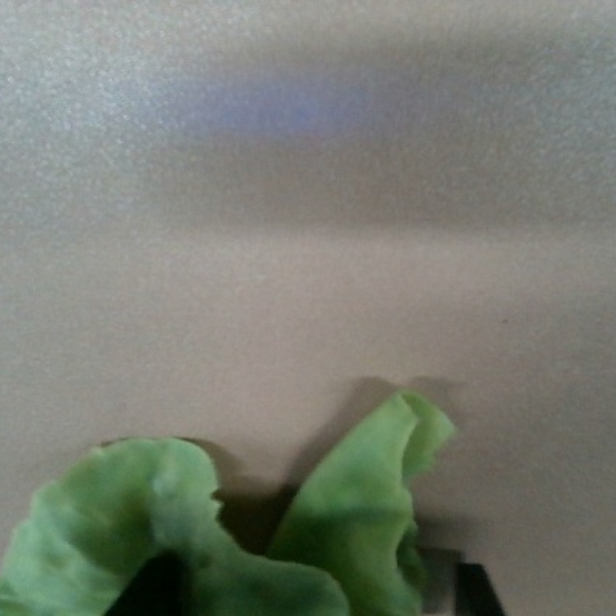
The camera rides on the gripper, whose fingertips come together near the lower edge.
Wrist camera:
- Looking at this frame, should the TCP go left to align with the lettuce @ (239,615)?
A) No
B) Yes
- B
